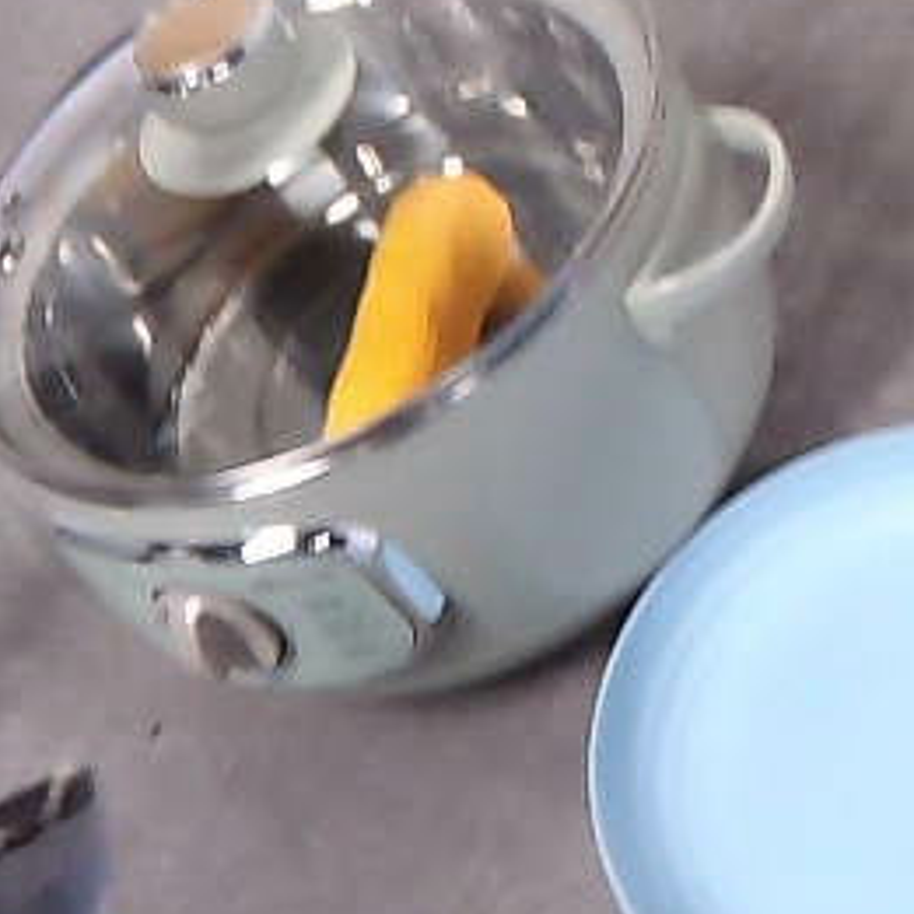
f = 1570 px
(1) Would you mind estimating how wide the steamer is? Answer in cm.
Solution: The steamer: about 22.9 cm.
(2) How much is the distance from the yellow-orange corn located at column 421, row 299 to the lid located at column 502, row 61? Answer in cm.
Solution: That's roughly 9.1 cm.
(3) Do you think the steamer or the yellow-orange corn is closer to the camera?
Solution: Pretty sure it's the steamer.
